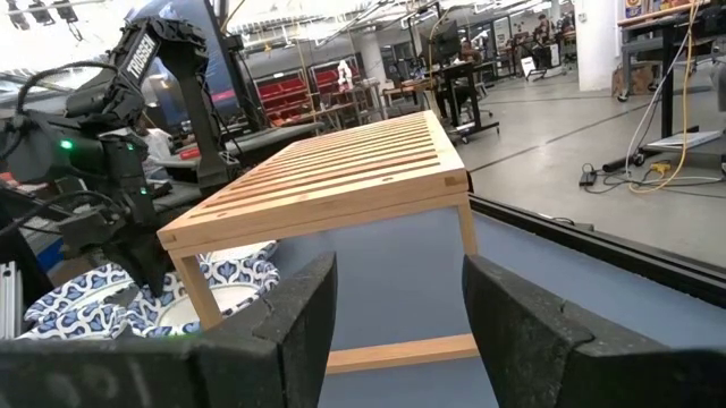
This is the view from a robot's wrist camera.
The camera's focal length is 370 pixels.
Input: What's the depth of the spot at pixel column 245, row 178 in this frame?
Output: Roughly 44.1 centimeters.
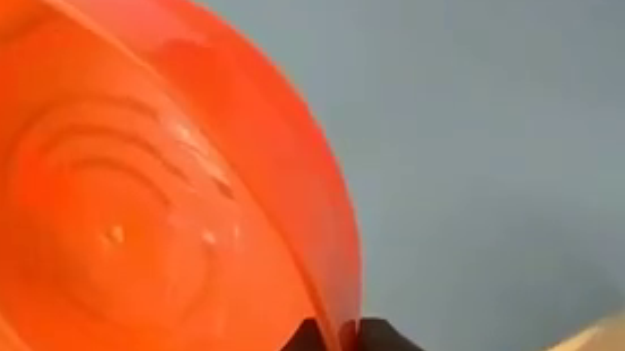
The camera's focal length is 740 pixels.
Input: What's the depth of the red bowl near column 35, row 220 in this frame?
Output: Roughly 14.3 centimeters.
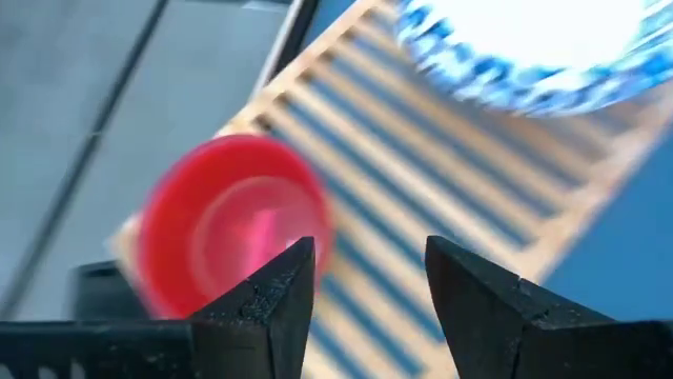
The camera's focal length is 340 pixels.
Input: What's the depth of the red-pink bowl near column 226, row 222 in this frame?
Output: Roughly 24.7 centimeters.
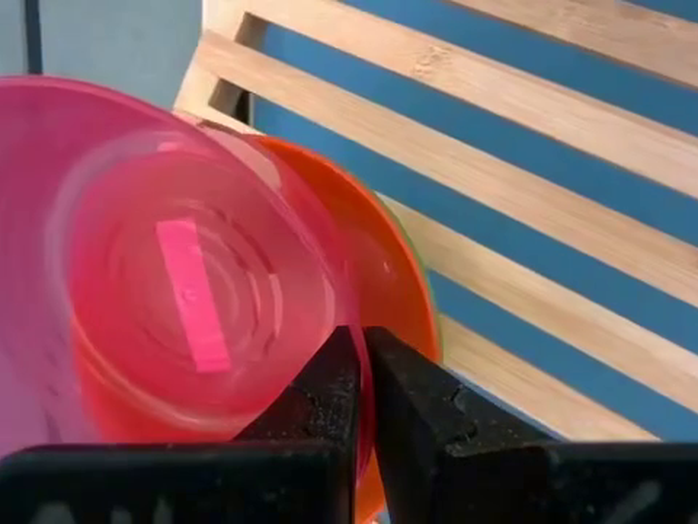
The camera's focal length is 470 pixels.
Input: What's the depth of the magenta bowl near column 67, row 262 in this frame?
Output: Roughly 13.4 centimeters.
